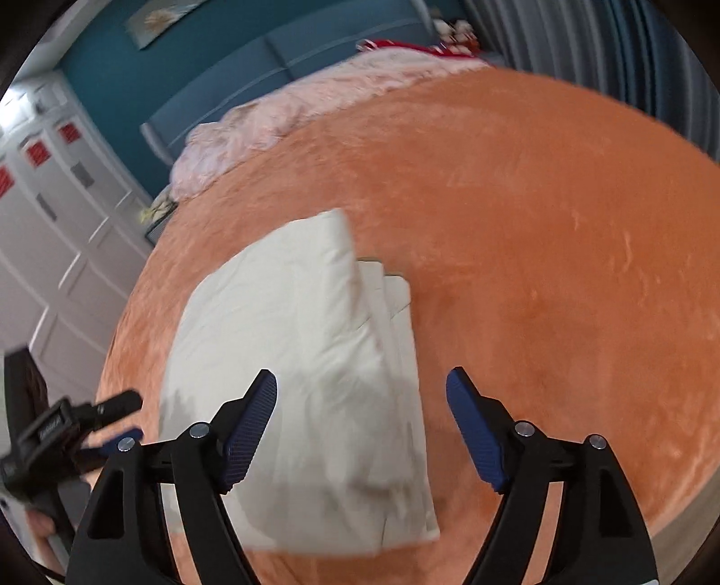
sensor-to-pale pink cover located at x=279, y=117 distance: 1010 mm.
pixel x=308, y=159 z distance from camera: 690 mm.
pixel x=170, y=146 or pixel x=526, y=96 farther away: Pixel x=170, y=146.
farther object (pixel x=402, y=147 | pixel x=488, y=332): Pixel x=402, y=147.
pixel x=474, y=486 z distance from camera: 153 mm.
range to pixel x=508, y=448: 64 mm.
